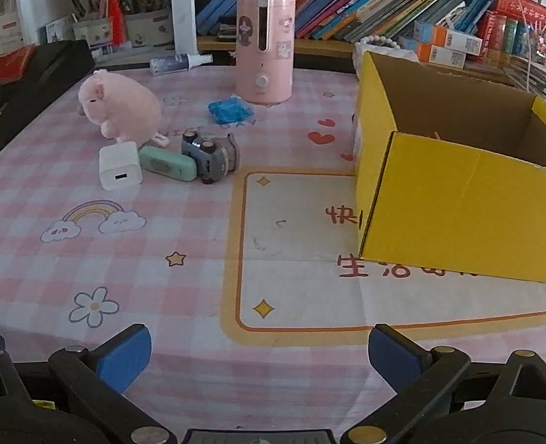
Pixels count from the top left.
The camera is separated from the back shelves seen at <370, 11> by 67.8 cm.
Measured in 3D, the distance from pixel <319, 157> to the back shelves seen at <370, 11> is 47.8 cm.
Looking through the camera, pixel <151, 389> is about 24.7 cm away.
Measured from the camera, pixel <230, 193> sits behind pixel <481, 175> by 13.4 cm.
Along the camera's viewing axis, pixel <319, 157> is 42.3 cm out.
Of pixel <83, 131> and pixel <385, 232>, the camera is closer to pixel <385, 232>.
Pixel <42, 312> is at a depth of 24.4 cm.
